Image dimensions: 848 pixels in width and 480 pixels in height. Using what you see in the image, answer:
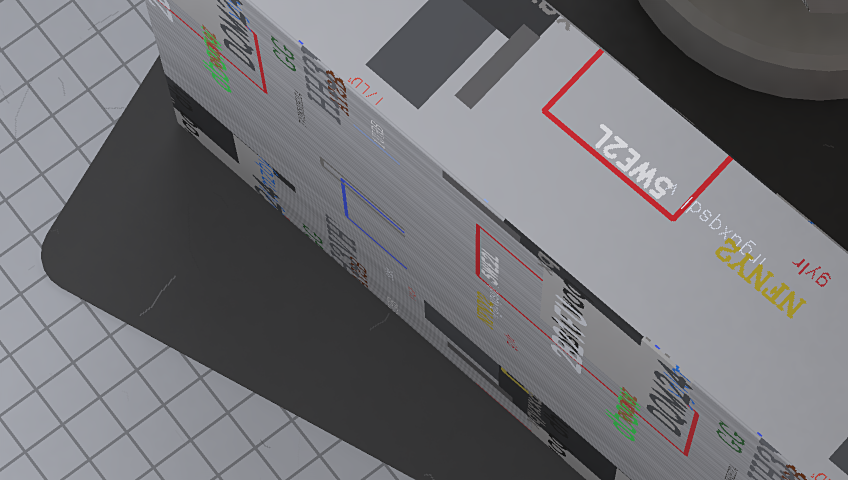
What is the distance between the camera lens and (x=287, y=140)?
0.911m

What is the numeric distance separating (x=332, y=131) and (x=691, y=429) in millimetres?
137

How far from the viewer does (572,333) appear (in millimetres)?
836

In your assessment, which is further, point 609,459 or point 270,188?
point 270,188

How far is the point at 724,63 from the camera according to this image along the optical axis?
996mm

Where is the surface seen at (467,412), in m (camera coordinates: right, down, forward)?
(0.014, 0.057, 0.976)

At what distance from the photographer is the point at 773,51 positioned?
97.8cm

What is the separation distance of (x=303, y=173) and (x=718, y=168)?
0.568 feet

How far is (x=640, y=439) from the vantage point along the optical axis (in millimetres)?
873

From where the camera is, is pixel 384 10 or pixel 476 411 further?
pixel 476 411

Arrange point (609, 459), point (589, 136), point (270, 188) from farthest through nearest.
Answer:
point (270, 188) > point (609, 459) > point (589, 136)

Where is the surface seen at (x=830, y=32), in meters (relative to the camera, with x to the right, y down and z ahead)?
(0.134, -0.068, 0.979)

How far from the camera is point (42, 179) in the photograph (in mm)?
1005

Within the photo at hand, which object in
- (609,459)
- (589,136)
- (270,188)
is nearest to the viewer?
(589,136)

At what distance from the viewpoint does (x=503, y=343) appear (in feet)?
2.976

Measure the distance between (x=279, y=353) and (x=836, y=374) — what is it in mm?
254

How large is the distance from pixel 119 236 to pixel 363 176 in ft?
0.491

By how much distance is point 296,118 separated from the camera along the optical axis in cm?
88.1

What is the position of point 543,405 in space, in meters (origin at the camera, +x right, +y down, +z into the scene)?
(0.038, 0.052, 0.931)

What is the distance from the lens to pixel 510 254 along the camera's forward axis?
820 mm

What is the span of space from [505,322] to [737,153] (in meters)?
0.154

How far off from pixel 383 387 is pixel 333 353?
0.020m
